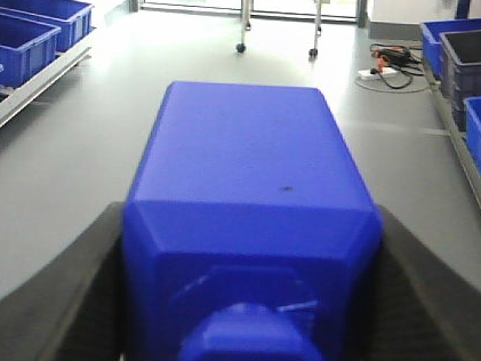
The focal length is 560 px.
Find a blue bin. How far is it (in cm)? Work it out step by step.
Position in the image: (251, 218)
Edges: (123, 239), (379, 239)
Size in the image = 379 - 123 = 256 px
Real size ≈ 4.5 cm
Distance from the camera = focal length · real size / size in the image = 560 · 4.5 / 256 = 9.8 cm
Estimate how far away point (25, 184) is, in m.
1.995
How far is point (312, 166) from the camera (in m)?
0.114
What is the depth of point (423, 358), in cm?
7.6
